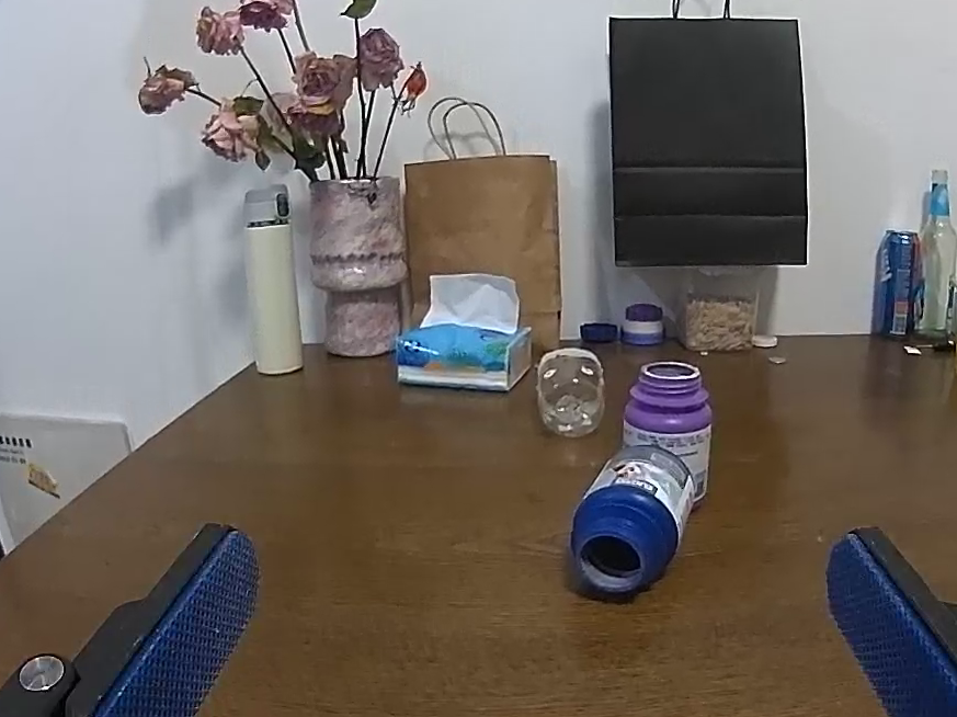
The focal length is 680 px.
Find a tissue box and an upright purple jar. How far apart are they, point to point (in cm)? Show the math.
Tissue box: at (460, 348), depth ≈ 73.7 cm
Upright purple jar: at (668, 419), depth ≈ 44.6 cm
Offset in the image plane ≈ 17.7 cm
Depth offset = 73.7 - 44.6 = 29.1 cm
Straight-line distance = √(offset in the image plane² + depth offset²) = √(17.7² + 29.1²) = 34.1 cm
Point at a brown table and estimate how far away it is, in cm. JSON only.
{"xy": [369, 622], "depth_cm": 34.2}
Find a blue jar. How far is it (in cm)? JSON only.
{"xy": [631, 519], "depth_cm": 35.4}
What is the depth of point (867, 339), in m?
0.951
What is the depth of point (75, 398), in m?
1.022
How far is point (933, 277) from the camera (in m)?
0.919
